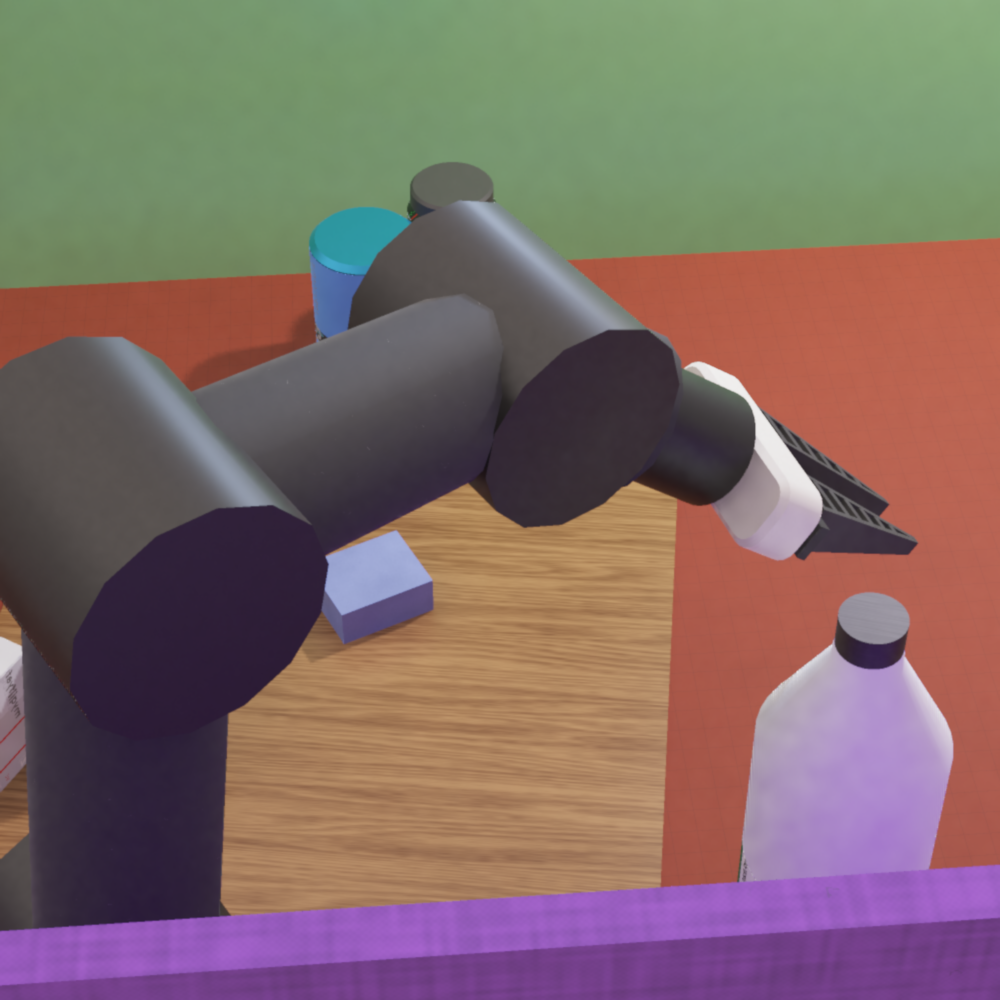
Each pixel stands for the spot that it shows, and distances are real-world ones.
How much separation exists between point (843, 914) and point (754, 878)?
0.333m

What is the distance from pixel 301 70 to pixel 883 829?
904 mm

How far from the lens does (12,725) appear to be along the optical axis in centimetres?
122.9

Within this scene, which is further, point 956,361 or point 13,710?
point 956,361

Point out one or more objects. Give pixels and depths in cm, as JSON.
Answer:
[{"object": "bottle", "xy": [848, 758], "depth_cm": 93.0}]

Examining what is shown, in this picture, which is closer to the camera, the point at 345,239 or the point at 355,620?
the point at 355,620

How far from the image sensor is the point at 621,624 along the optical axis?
1337 millimetres

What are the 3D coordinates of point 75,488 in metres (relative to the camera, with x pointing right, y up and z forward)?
(-0.147, 0.004, 0.753)

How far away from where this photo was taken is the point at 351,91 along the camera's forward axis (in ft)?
5.457

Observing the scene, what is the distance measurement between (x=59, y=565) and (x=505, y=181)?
1038 mm

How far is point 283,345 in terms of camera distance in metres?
1.536

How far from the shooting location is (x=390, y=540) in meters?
1.354

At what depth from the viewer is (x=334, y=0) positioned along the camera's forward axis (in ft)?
5.276

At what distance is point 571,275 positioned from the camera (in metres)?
0.950

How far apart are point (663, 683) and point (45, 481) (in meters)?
0.611

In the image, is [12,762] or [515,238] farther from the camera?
[12,762]

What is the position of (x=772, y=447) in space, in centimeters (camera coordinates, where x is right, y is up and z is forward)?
(13.1, 2.5, 104.0)

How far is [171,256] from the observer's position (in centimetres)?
175.7
